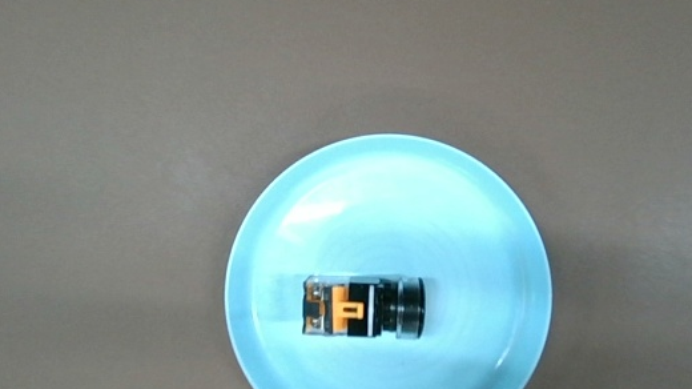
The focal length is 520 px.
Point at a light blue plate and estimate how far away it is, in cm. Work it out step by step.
Position in the image: (385, 205)
Edges: (225, 296), (550, 296)
Size in the image = 550 - 225 = 325 px
True size: about 18.5 cm
Distance from the camera = focal length * true size / size in the image = 520 * 18.5 / 325 = 29.6 cm
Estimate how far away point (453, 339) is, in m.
0.307
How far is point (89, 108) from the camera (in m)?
0.312
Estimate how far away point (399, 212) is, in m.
0.303
